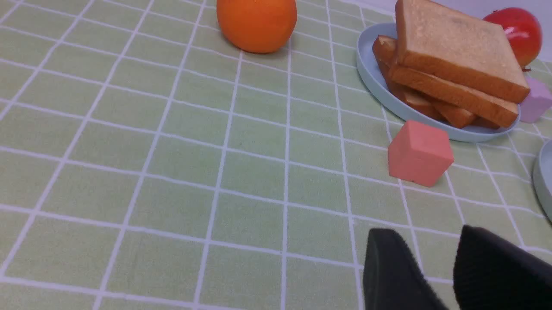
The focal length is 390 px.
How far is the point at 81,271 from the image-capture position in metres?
0.186

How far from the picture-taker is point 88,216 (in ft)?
0.689

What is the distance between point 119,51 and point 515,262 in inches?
12.46

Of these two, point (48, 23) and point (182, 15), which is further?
point (182, 15)

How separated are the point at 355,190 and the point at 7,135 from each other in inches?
8.84

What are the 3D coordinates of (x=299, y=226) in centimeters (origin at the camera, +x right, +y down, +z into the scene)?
(1.3, 4.2, 24.4)

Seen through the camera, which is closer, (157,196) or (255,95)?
(157,196)

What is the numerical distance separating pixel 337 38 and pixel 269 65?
4.68 inches

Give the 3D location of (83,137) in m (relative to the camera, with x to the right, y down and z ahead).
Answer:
(-0.123, -0.014, 0.248)

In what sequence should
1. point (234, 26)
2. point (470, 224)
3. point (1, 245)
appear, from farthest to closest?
point (234, 26)
point (470, 224)
point (1, 245)

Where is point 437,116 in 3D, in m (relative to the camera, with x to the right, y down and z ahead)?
(0.150, -0.041, 0.369)

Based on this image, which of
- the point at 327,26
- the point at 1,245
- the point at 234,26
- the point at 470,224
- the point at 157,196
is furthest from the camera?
the point at 327,26

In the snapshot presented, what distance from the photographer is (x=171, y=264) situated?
7.93 inches

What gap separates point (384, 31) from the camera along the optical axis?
17.73 inches

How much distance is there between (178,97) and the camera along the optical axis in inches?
11.83

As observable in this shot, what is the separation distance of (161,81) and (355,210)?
180 mm

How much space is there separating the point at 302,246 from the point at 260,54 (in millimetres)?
213

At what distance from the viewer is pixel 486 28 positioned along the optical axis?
390 millimetres

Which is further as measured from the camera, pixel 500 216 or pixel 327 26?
pixel 327 26

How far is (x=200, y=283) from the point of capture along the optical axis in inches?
7.81

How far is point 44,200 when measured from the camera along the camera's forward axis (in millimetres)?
209

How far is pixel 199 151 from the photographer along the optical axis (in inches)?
10.52

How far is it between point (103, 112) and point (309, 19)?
0.281 m
